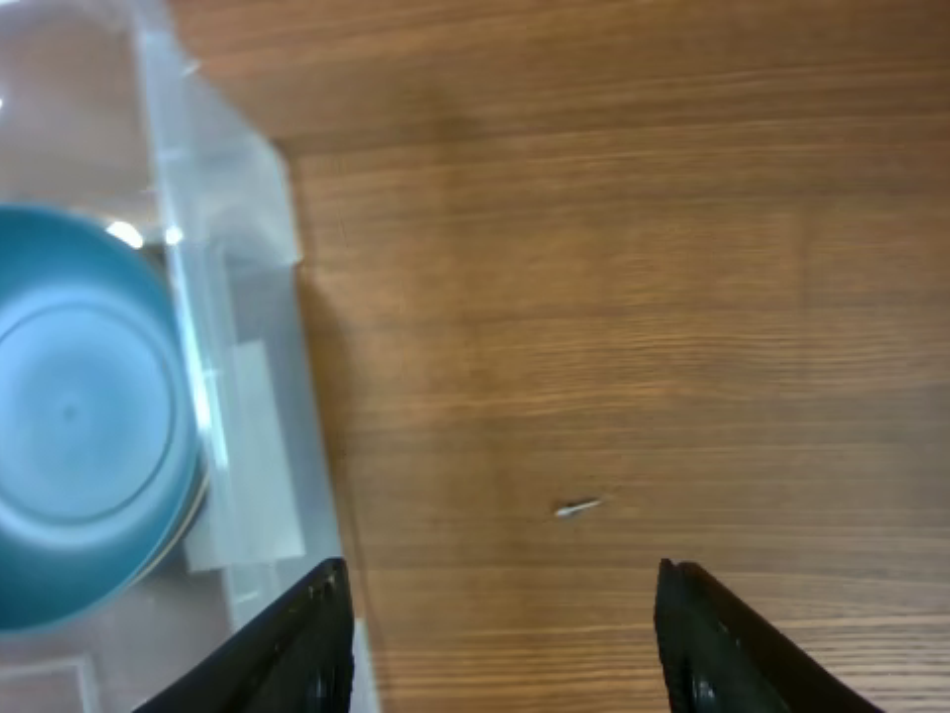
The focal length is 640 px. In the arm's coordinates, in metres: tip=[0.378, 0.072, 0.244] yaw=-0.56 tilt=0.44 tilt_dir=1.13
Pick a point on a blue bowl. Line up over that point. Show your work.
Blue bowl: at (44, 428)
Where the gripper would land: (550, 422)
Offset right in the picture: about -0.279 m
Offset up in the picture: about -0.006 m
Picture right, in the arm's axes = (cos(yaw), sin(yaw)) = (cos(-0.56), sin(-0.56)) = (0.847, -0.531)
Picture up, in the arm's axes = (-sin(yaw), cos(yaw)) = (0.531, 0.847)
Move = offset right * picture right + offset up * picture up = -0.279 * (0.847, -0.531) + (-0.006) * (0.531, 0.847) = (-0.239, 0.143) m
Target = tip + move = (0.378, 0.072) + (-0.239, 0.143) = (0.139, 0.215) m
Distance to move = sqrt((-0.239)^2 + 0.143^2) = 0.279 m
Lined up before moving (within 0.02 m)? 0.279 >= 0.02, so no
